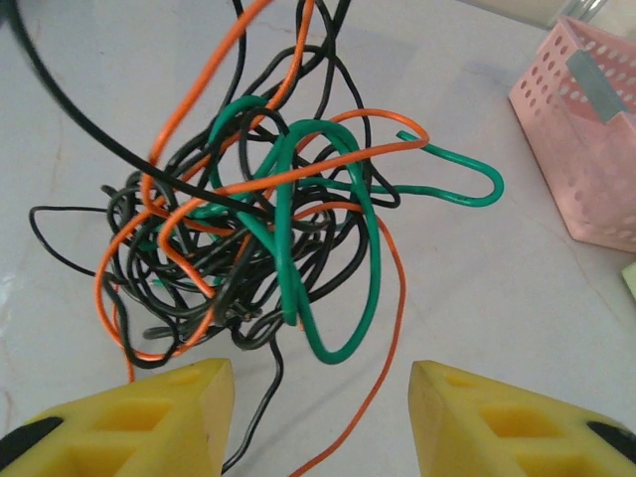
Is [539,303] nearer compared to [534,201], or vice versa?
[539,303]

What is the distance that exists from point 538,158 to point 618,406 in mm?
214

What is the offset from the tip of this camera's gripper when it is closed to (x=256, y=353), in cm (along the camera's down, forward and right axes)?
(2.0, 8.8, -2.9)

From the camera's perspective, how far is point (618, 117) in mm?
274

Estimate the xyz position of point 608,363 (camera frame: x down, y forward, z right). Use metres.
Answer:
(0.081, 0.251, 0.190)

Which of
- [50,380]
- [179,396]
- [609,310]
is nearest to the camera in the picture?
[179,396]

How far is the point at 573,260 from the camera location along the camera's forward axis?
0.298 meters

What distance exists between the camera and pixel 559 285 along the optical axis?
0.909 ft

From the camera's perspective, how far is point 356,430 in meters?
0.177

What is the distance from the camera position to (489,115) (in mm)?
383

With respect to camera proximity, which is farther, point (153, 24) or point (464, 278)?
point (153, 24)

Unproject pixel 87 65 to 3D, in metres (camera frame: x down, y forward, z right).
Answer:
(-0.112, 0.250, -0.147)

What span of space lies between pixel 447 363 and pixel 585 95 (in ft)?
0.800

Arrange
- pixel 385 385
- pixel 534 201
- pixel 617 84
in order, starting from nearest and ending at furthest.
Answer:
pixel 385 385 → pixel 534 201 → pixel 617 84

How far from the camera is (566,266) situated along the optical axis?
0.957 feet

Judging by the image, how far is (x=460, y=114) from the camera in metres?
0.365

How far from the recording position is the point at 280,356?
175 millimetres

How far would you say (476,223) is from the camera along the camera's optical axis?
0.286 metres

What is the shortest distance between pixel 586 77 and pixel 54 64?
1.252ft

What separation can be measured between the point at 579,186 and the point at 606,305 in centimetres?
9.4

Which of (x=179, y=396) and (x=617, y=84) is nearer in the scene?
(x=179, y=396)

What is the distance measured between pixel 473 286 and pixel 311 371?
126mm

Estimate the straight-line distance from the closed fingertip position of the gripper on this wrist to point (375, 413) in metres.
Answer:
0.107

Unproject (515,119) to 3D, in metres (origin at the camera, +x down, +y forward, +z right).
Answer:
(-0.121, 0.394, 0.202)

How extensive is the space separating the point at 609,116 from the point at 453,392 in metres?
0.301

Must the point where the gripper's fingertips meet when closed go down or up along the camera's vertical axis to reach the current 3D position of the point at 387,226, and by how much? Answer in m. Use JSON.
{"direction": "up", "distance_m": 0.042}

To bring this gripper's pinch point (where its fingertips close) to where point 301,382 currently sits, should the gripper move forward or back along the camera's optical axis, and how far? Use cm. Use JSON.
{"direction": "forward", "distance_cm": 8.8}
